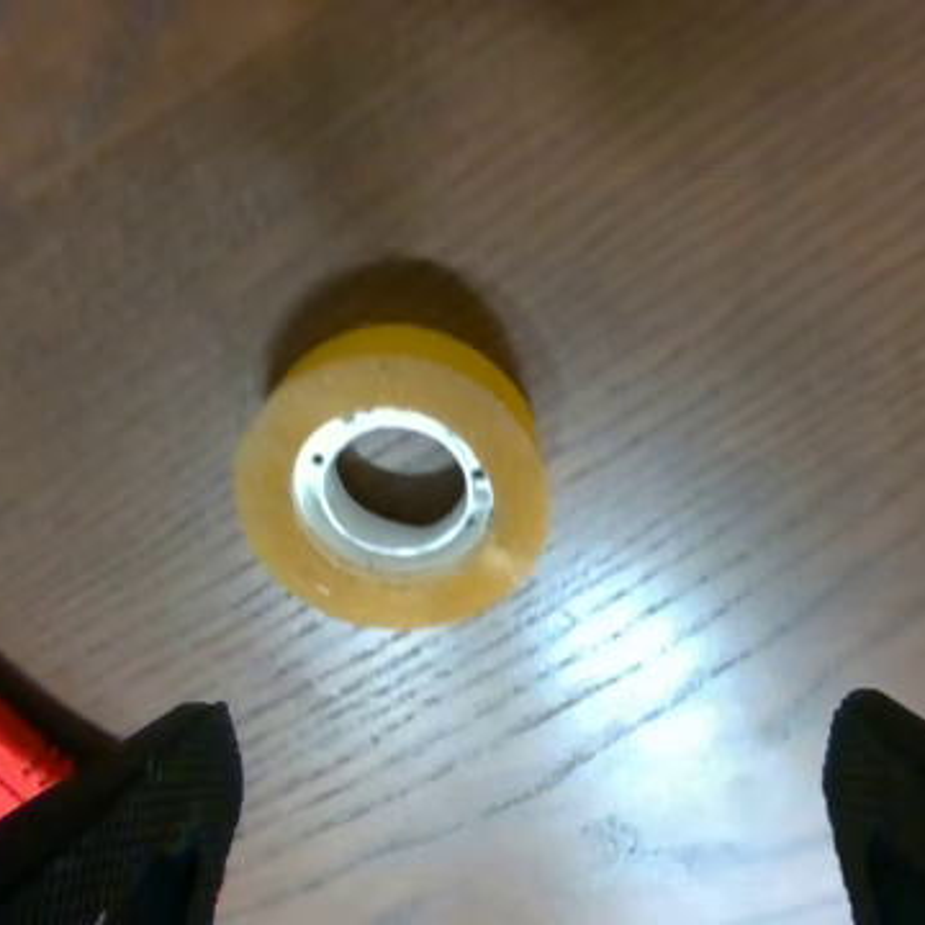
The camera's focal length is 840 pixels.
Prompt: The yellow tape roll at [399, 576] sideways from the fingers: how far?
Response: It comes to 2.4cm left.

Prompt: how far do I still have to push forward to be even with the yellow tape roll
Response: It's 6.2cm.

